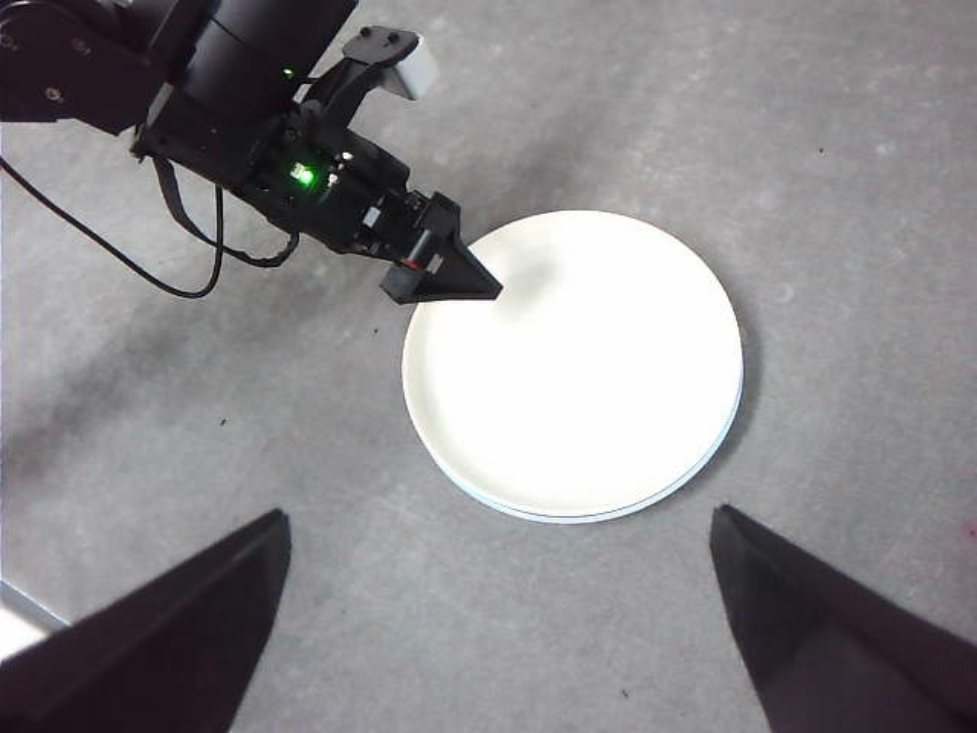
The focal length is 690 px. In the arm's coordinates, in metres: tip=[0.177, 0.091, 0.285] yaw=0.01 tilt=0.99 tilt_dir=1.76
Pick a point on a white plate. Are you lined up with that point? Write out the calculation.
White plate: pixel (571, 397)
Where the gripper would land if lowered straight down: (640, 723)
Offset right in the image ≈ -0.021 m
Offset up in the image ≈ 0.180 m
Image right, in the arm's axes = (cos(yaw), sin(yaw)) = (cos(0.01), sin(0.01)) = (1.000, 0.010)
Image up, in the arm's axes = (-sin(yaw), cos(yaw)) = (-0.010, 1.000)
Move = offset right × image right + offset up × image up = -0.021 × (1.000, 0.010) + 0.180 × (-0.010, 1.000) = (-0.023, 0.180) m
Goal = tip + move = (0.177, 0.091) + (-0.023, 0.180) = (0.154, 0.271) m
Length of the move = √((-0.023)² + 0.180²) = 0.181 m
Lined up (within 0.02 m)? 0.181 ≥ 0.02, so no
